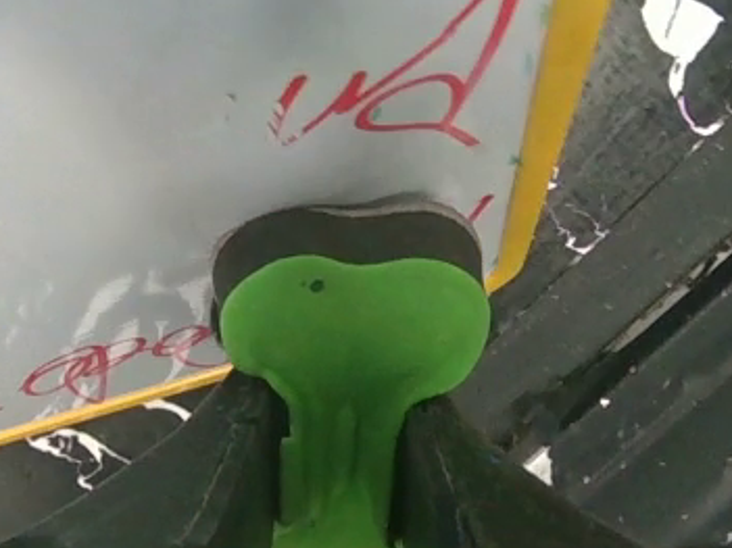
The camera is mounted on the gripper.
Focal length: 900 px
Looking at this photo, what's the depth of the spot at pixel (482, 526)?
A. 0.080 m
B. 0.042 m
A
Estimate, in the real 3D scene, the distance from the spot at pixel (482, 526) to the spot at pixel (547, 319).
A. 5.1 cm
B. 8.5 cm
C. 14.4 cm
C
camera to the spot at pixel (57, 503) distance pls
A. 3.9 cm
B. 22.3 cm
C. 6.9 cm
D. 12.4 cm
B
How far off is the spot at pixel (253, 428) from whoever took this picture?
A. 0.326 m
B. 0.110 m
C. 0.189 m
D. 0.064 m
B
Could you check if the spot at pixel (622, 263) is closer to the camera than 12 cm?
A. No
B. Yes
A
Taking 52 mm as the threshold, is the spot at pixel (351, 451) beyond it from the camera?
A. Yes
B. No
A
